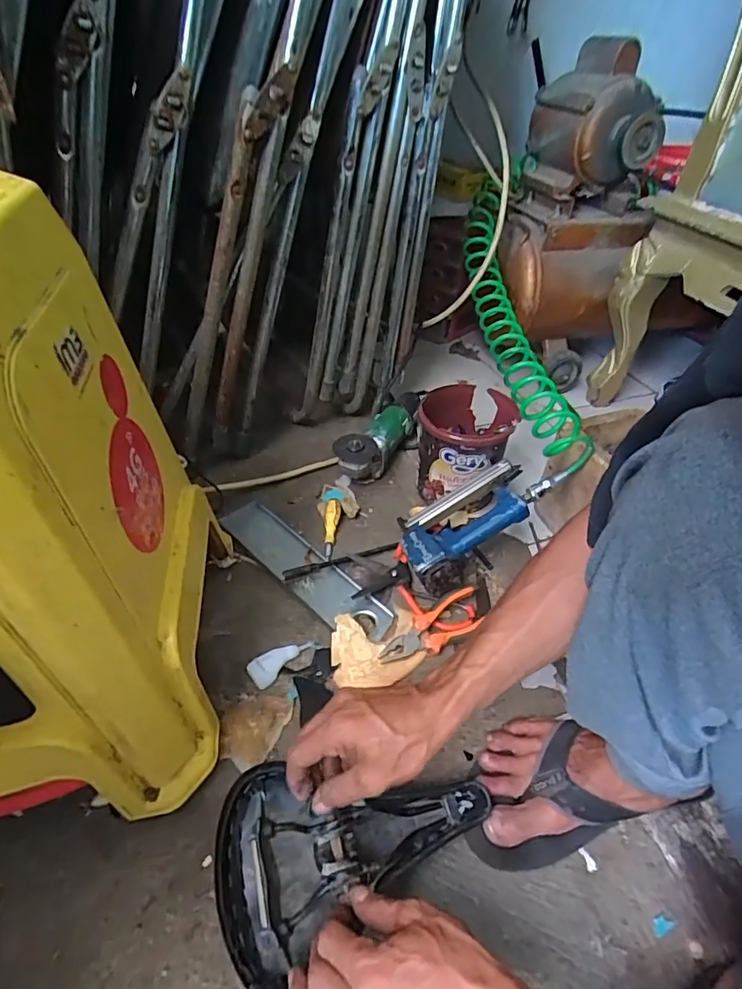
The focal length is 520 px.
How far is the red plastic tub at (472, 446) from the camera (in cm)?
80.7
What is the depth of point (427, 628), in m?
0.626
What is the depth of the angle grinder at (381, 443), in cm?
89.7
